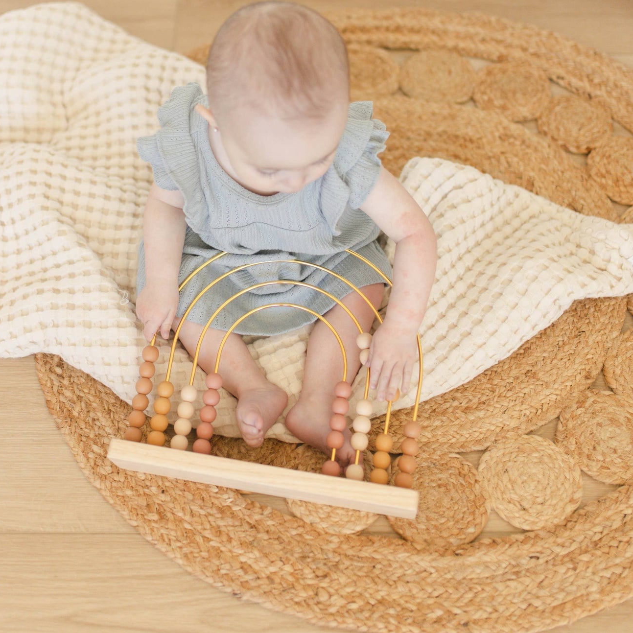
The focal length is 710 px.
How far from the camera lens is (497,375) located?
999 millimetres

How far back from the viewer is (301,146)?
0.68 meters

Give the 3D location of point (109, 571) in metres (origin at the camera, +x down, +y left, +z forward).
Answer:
(0.31, 0.25, 0.85)

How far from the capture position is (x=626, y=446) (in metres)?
0.94

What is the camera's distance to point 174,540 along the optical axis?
33.7 inches

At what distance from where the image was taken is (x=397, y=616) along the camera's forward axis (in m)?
0.82

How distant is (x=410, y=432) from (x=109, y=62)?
0.82 m

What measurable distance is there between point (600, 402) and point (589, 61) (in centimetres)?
68

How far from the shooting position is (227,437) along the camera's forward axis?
96cm

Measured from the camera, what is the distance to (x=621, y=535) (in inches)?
34.3

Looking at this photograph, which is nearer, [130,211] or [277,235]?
[277,235]

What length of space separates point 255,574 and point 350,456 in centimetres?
18

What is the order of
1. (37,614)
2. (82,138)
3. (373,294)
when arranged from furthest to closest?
1. (82,138)
2. (373,294)
3. (37,614)

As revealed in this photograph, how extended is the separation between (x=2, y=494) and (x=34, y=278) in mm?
301

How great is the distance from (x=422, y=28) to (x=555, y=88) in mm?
273

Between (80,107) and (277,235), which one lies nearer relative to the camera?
(277,235)

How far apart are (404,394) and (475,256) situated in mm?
263

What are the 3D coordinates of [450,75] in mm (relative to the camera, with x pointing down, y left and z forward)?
(-437, -242, 1296)

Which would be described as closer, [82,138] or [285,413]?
[285,413]

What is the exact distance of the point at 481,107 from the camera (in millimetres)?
1269

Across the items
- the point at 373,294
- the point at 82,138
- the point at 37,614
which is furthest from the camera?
the point at 82,138

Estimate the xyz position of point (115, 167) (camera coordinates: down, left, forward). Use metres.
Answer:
(-0.24, 0.32, 1.13)

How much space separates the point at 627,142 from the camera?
121 cm
